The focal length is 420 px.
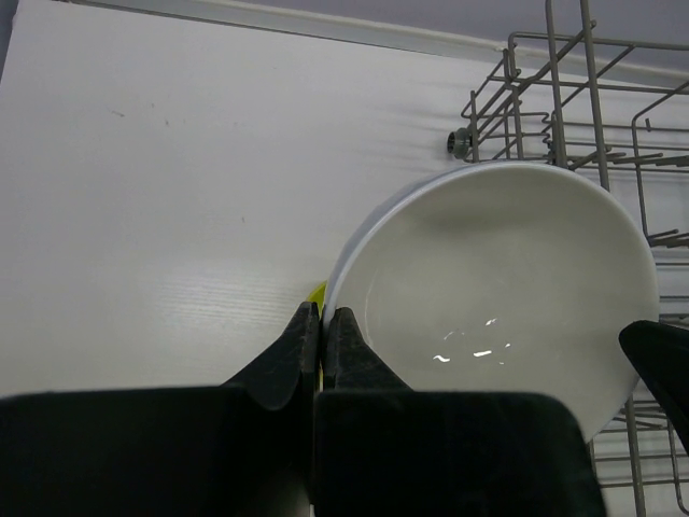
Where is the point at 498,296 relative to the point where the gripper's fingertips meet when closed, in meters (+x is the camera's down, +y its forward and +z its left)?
(-0.002, 0.035, -0.072)

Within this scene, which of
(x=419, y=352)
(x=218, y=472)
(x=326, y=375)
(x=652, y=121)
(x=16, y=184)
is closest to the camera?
(x=218, y=472)

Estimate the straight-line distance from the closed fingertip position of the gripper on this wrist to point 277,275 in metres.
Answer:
0.325

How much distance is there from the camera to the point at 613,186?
0.535 metres

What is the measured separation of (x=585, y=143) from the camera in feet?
1.749

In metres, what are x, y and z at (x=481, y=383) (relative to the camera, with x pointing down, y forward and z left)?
(0.053, 0.185, -0.059)

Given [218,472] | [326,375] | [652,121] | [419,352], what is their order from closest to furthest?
[218,472]
[326,375]
[419,352]
[652,121]

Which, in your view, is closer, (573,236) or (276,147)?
(573,236)

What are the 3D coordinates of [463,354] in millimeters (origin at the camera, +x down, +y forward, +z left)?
(40, 187, -52)

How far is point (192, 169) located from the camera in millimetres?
475

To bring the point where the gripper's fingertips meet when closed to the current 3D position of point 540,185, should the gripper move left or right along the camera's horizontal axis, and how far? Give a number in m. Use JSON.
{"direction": "right", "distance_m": 0.071}

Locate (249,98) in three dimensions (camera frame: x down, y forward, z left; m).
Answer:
(-0.197, 0.498, 0.117)

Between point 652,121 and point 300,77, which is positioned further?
point 652,121

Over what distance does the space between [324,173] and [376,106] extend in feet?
0.362

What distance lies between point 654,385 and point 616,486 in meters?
0.437

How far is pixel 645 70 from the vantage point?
56.9cm

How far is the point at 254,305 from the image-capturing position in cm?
45.8

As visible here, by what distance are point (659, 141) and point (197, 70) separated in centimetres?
59.7

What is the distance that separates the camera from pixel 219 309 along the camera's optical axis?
0.452m

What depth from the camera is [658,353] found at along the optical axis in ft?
0.426

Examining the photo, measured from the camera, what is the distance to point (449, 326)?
7.36 inches

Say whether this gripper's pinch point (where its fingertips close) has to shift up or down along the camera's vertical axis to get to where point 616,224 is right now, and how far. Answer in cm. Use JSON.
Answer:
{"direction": "up", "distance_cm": 3.0}

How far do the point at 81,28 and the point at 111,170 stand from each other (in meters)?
0.181

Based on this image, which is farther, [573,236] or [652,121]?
[652,121]

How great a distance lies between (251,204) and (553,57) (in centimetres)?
32.2

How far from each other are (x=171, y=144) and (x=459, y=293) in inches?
16.20

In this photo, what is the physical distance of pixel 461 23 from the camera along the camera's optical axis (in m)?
0.529
